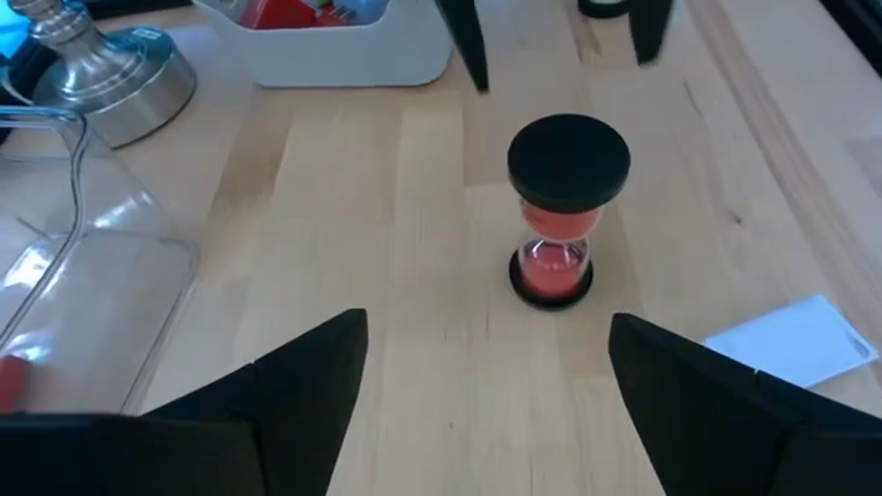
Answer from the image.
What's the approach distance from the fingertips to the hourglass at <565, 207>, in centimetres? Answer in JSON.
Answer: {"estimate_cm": 6.4}
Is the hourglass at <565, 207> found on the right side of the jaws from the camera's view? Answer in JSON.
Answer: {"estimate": true}
